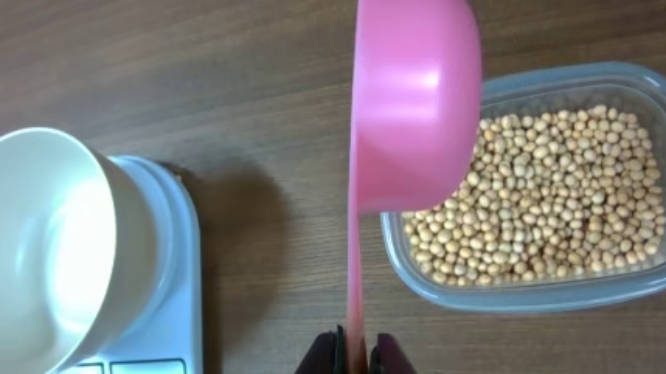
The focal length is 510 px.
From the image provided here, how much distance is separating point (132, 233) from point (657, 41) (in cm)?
35.5

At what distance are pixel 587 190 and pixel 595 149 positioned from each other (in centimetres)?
2.4

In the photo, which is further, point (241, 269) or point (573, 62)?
point (241, 269)

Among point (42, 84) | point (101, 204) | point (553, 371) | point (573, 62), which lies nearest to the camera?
point (553, 371)

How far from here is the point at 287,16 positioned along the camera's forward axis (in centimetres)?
41.3

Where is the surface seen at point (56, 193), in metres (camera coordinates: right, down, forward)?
(-0.212, 0.005, 0.396)

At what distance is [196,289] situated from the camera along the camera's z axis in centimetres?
38.0

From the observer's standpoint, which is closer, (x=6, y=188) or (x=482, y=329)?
(x=482, y=329)

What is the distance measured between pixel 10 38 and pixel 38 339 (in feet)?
1.10

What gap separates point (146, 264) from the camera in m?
0.34

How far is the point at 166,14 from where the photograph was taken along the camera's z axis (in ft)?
1.52

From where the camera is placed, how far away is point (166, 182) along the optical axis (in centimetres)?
39.6

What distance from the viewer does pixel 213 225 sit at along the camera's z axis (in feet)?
1.32

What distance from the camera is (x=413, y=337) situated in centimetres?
32.9

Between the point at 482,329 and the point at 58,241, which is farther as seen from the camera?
the point at 58,241

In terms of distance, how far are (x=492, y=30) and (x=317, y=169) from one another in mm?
161

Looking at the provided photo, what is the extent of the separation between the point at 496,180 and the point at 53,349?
12.91 inches

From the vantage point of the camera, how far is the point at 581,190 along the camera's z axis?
0.28m

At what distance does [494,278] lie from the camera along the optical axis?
0.26 meters

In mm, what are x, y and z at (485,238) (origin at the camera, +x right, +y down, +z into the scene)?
(81, 27, 265)

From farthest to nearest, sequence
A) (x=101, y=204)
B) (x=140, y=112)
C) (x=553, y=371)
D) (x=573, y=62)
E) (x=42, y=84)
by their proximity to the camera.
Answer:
(x=42, y=84) → (x=140, y=112) → (x=101, y=204) → (x=573, y=62) → (x=553, y=371)

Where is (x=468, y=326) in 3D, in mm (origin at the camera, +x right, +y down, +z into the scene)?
(86, 89, 318)

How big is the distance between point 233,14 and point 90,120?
6.57 inches
